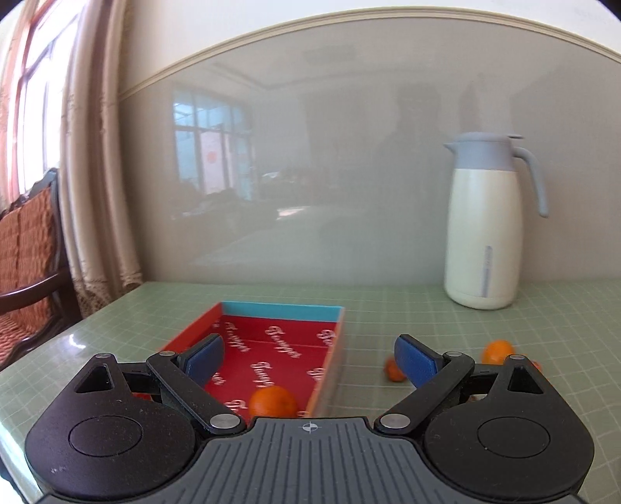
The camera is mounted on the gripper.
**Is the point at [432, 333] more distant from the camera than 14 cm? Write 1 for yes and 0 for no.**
1

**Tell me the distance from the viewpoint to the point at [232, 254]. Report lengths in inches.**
around 24.5 in

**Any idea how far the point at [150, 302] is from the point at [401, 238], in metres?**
around 0.511 m

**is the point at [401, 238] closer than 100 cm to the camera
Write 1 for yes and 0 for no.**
1

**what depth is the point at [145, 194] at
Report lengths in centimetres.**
around 64.8 cm

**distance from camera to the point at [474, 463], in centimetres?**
around 4.2 cm

